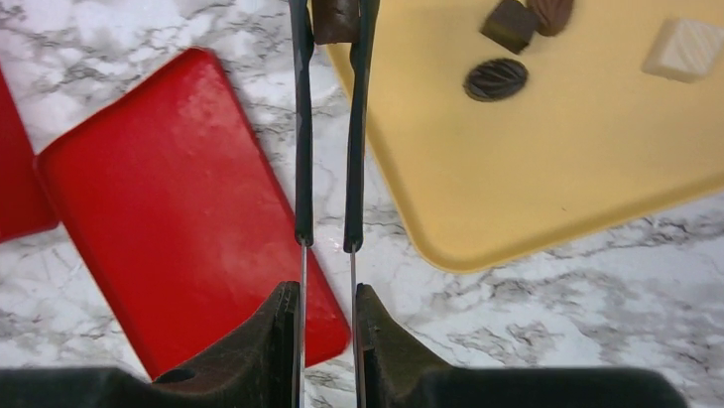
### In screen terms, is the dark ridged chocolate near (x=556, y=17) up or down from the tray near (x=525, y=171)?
up

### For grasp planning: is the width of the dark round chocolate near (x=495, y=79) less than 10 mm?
no

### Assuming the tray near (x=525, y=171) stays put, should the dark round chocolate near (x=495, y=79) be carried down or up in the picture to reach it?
down

